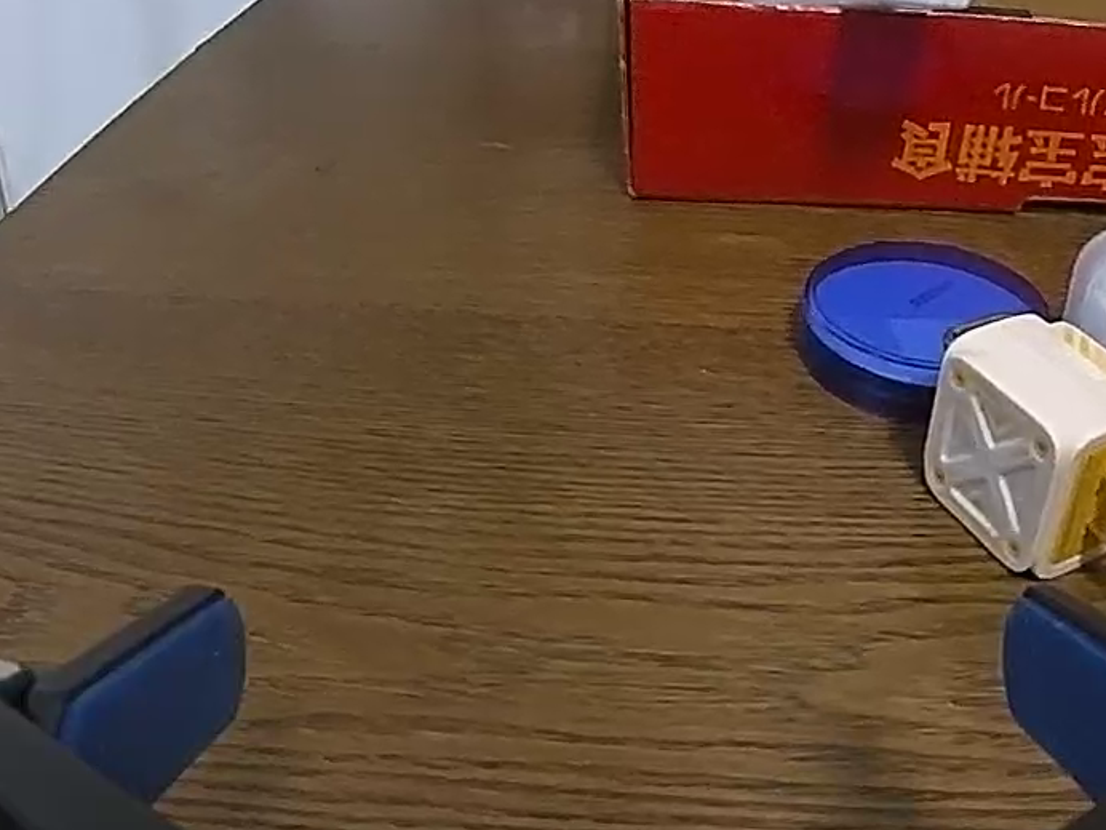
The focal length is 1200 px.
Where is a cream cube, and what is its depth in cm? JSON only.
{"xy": [1046, 430], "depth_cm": 23.0}
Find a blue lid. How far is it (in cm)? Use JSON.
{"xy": [886, 307], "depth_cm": 31.9}
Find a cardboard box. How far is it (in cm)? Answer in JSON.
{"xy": [1090, 75], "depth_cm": 36.4}
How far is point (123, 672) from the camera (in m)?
0.11
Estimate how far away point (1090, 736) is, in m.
0.11
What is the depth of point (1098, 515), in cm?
24.1
